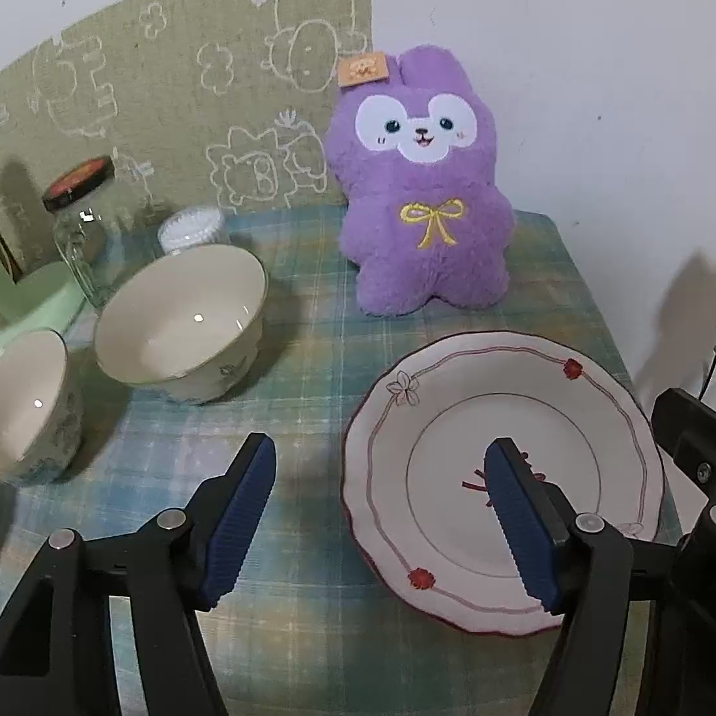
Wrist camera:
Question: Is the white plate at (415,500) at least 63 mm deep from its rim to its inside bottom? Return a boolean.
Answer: false

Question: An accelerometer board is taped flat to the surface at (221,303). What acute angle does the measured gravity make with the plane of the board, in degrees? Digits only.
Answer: 41

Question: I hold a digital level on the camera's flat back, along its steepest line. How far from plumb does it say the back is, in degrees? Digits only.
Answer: 51

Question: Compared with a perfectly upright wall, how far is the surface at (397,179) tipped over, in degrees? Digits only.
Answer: 35

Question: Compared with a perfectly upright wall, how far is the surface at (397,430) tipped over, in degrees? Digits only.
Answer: 46

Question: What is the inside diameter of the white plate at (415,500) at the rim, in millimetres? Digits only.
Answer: 160

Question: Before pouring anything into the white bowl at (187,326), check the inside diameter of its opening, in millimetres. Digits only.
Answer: 113

